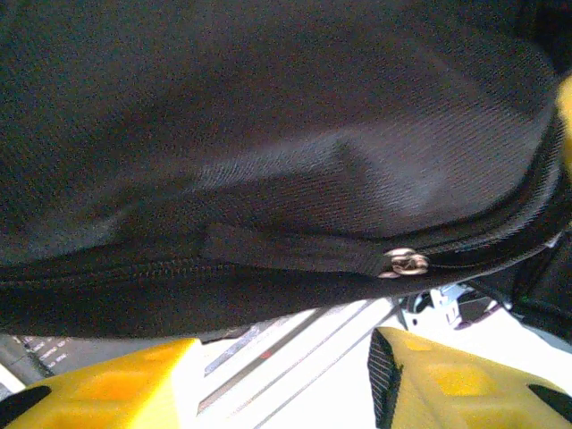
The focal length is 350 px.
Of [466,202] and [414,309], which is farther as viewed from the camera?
[414,309]

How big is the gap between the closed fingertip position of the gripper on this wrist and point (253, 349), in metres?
0.19

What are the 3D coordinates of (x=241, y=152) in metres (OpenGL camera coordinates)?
(-0.009, 0.014, -0.081)

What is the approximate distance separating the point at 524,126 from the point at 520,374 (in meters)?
0.07

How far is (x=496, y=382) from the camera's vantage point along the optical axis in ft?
0.21

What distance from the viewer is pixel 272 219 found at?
89mm

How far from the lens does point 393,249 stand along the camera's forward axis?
10.3cm

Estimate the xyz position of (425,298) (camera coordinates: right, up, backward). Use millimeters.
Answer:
(143, -82, -346)

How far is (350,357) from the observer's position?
12.59 inches

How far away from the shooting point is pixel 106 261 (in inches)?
3.23

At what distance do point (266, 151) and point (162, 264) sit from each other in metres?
0.04

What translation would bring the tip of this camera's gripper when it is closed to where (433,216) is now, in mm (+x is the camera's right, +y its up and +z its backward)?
(43, 34, -10)

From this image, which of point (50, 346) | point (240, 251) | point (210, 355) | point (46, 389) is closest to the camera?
point (46, 389)

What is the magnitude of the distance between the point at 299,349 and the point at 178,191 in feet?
0.79

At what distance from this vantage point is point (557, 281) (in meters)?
0.25

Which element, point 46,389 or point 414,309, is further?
point 414,309

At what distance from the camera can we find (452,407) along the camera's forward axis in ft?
0.18

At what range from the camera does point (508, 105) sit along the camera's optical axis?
101 mm

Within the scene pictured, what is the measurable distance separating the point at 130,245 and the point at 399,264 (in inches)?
2.94

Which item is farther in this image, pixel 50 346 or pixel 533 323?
pixel 533 323

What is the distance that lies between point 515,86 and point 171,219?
0.348 ft

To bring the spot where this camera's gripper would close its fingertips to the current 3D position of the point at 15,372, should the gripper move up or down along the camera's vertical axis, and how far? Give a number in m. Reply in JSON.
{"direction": "down", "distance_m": 0.045}

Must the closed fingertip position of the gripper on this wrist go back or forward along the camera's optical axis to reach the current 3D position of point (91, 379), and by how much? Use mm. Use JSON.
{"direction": "back", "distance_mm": 25}

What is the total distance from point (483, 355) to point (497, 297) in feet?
0.59

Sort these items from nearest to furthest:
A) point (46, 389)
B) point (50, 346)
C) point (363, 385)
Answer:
point (46, 389)
point (50, 346)
point (363, 385)

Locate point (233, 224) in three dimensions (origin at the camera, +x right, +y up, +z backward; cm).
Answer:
(-1.2, -0.2, -8.7)

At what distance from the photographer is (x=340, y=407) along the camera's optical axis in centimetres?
33.0
